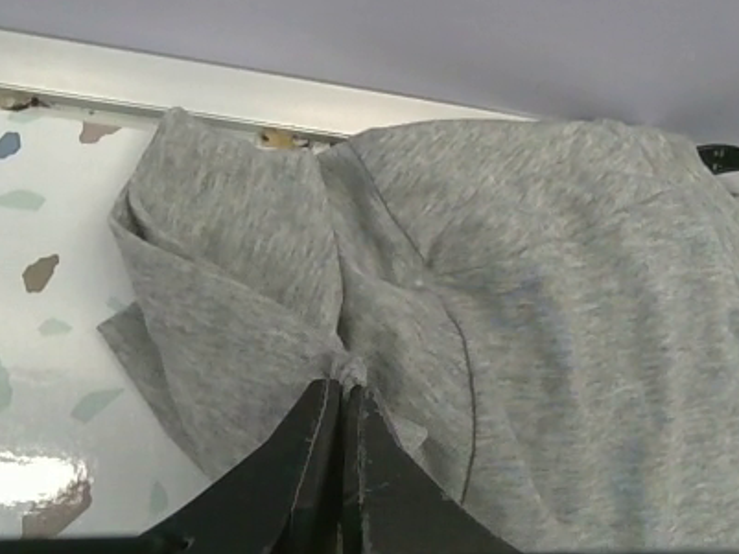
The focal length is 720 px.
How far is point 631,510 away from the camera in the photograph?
0.23 metres

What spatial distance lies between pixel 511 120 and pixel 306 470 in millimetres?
193

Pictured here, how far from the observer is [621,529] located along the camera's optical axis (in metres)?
0.23

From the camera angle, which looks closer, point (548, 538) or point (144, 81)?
point (548, 538)

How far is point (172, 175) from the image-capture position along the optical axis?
0.21 meters

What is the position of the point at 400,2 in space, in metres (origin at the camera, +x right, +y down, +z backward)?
(0.010, -0.086, -0.224)

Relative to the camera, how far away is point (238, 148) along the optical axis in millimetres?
220

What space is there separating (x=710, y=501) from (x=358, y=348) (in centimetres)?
13.9

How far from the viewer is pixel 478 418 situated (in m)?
0.21

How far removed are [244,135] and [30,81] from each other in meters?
0.07

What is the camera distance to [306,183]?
8.72 inches

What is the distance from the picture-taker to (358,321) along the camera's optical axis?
0.704 ft

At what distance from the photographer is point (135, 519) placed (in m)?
0.20

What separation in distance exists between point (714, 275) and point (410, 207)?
0.374ft

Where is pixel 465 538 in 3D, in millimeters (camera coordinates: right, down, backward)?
(10, 28, -75)

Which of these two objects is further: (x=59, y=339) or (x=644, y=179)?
(x=644, y=179)

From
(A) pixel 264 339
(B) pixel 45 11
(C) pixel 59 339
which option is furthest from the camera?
(B) pixel 45 11

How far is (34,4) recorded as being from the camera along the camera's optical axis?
0.753 ft

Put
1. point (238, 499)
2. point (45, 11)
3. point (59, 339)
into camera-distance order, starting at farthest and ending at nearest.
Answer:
point (45, 11)
point (59, 339)
point (238, 499)

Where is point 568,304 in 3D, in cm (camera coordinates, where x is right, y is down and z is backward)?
(6.5, 0.9, -23.3)

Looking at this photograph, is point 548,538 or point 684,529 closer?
point 548,538

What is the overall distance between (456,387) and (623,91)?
13.7 centimetres

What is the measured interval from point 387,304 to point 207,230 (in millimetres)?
57
